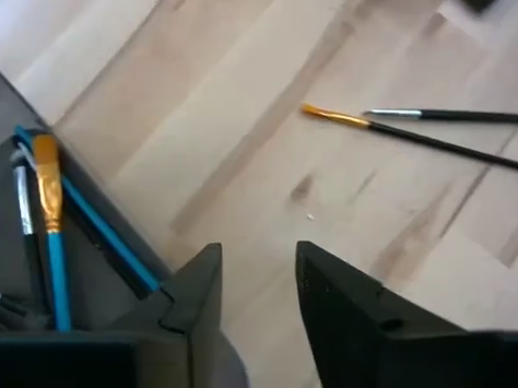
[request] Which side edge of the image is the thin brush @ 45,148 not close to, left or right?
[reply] right
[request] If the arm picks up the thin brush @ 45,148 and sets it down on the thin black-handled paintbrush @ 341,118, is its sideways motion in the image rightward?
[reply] yes
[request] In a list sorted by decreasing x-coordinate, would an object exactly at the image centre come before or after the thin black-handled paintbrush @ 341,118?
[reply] after
